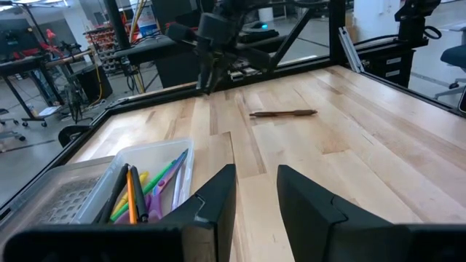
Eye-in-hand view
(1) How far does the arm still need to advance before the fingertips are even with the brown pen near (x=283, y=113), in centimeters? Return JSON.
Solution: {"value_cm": 39.2}
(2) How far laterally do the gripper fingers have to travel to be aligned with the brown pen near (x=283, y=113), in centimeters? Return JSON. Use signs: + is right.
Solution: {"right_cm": 9.2}
